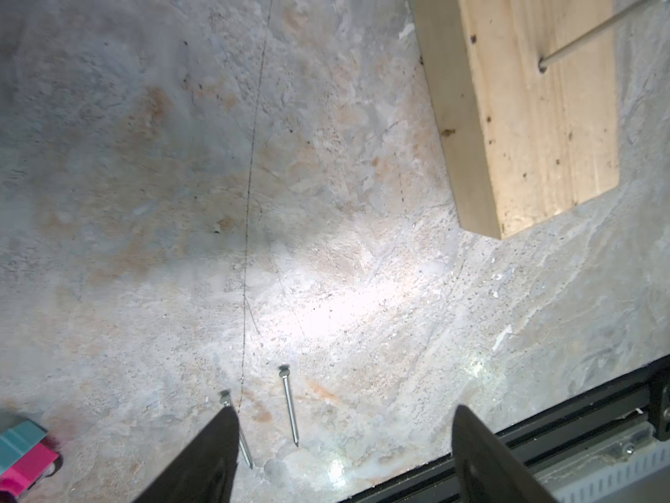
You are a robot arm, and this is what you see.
Work out how far point (579, 94) is from the camera's viewpoint.
1) 0.14m
2) 0.07m
1
Please give distance of the wooden block @ (543, 130) from point (443, 172).
1) 0.01m
2) 0.03m
3) 0.02m
4) 0.05m
4
does the wooden block @ (543, 130) sit further than 0.06m away from the lens
1) No
2) Yes
2
How much extra distance from the camera does point (600, 470) have compared with point (601, 128)?
1) 0.03m
2) 0.12m
3) 0.23m
4) 0.06m
2
What's the range from the camera to the nail @ (591, 35)?
1) 0.11m
2) 0.18m
1
hey which is further back, point (443, 172) or point (255, 96)
1) point (443, 172)
2) point (255, 96)
1
depth of point (580, 27)
1) 0.13m
2) 0.07m
1
